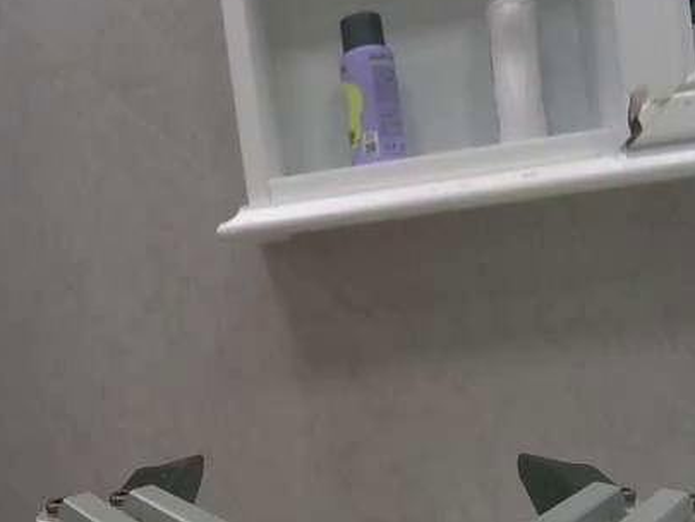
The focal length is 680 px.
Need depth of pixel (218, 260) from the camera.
Its depth is about 61.1 cm.
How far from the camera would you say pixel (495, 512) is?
Approximately 58.0 cm.
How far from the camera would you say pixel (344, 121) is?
The camera is 59.8 cm from pixel (344, 121).
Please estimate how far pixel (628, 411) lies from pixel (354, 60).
They're about 37.0 cm apart.
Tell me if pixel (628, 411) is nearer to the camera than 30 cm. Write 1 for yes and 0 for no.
0
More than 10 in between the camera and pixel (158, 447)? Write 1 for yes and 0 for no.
1
